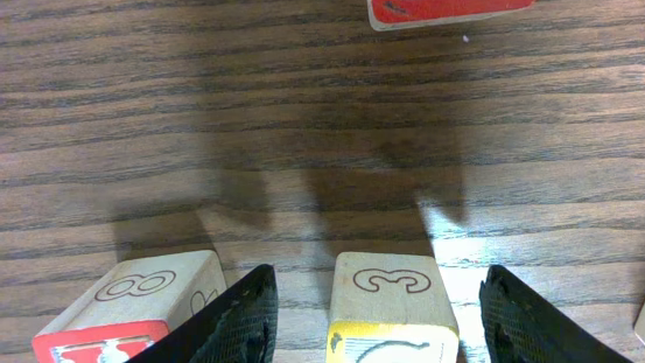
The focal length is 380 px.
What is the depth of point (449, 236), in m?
0.112
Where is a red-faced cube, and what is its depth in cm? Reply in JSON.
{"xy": [130, 311], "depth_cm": 8.5}
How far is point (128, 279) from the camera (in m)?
0.099
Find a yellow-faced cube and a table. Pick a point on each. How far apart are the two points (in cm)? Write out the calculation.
Yellow-faced cube: at (391, 298), depth ≈ 9.1 cm
Table: at (351, 118), depth ≈ 10.2 cm
Offset in the image plane ≈ 4.5 cm
Depth offset = 10.2 − 9.1 = 1.1 cm
Straight-line distance = √(offset in the image plane² + depth offset²) = √(4.5² + 1.1²) = 4.6 cm
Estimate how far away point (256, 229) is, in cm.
10.9
